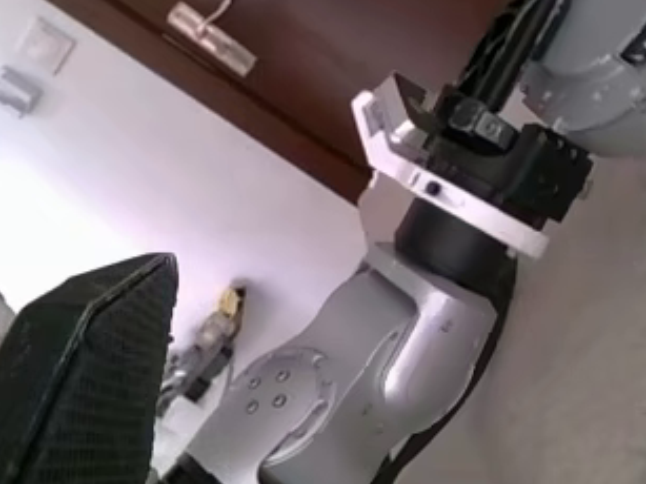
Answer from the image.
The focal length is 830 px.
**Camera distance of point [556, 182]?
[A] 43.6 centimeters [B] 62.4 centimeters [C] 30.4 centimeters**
[C]

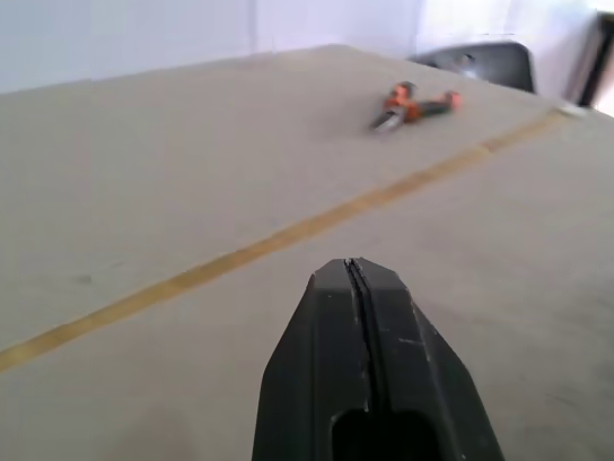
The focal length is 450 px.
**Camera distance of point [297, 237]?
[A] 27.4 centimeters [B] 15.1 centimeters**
[A]

